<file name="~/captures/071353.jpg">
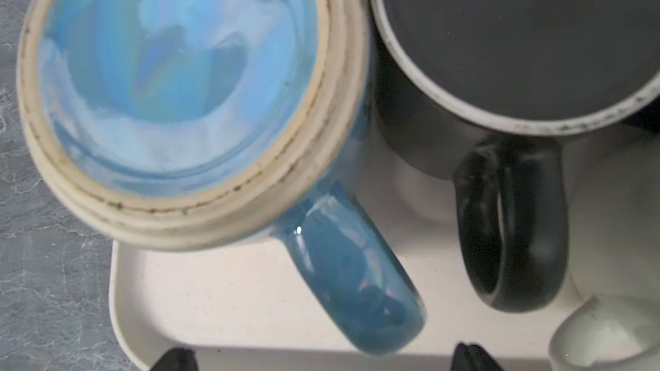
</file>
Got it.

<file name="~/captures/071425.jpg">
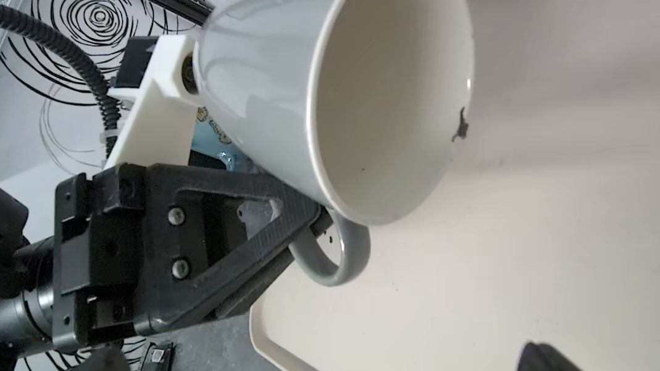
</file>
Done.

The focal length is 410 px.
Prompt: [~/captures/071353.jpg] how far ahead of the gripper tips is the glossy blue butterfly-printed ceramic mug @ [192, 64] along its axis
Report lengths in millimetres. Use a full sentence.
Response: Ignoring sideways offset, the glossy blue butterfly-printed ceramic mug @ [192, 64] is ahead of the fingertips along the gripper's pointing direction by 21mm.

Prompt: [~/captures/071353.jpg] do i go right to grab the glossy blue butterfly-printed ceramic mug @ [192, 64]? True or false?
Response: False.

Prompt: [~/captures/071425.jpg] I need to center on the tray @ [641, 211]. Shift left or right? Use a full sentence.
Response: The tray @ [641, 211] is positioned to the gripper's right.

